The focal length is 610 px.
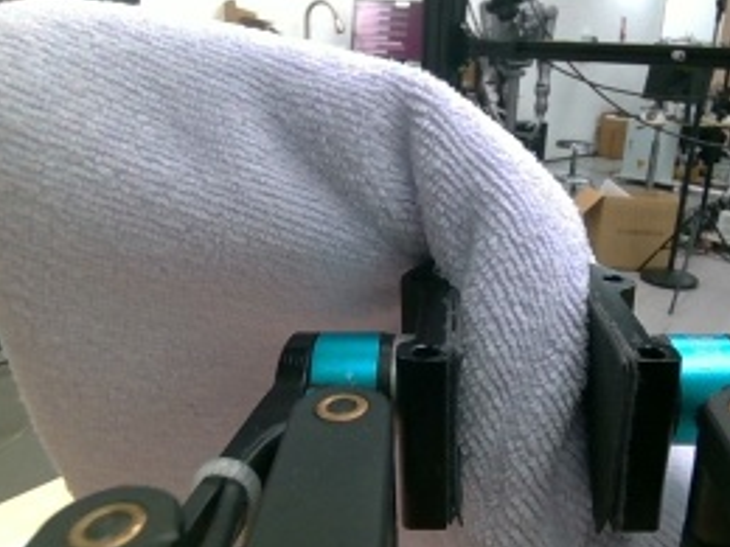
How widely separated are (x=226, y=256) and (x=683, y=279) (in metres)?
2.860

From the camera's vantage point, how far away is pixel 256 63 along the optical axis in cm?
9.2

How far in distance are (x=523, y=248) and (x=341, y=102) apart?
34 mm

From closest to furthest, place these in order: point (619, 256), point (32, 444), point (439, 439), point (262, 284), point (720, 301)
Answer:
point (439, 439) < point (262, 284) < point (32, 444) < point (720, 301) < point (619, 256)

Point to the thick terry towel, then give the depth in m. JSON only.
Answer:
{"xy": [206, 242], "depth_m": 0.094}

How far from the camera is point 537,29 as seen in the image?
1.293 metres

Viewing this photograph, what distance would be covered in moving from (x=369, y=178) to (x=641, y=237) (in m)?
2.947

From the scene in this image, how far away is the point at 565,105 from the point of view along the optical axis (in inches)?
179.36

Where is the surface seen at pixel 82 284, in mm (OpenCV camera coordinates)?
(-42, 2, 98)

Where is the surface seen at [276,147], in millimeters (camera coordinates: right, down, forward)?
(-13, -19, 93)

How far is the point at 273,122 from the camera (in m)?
0.092

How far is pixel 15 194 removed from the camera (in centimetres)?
9.7

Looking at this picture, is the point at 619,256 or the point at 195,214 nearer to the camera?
the point at 195,214

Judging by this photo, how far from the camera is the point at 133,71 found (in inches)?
3.65

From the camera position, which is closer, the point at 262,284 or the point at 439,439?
the point at 439,439

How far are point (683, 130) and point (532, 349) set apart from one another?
3.792 metres

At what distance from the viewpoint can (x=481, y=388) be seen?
0.079 m

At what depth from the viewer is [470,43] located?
139.7cm
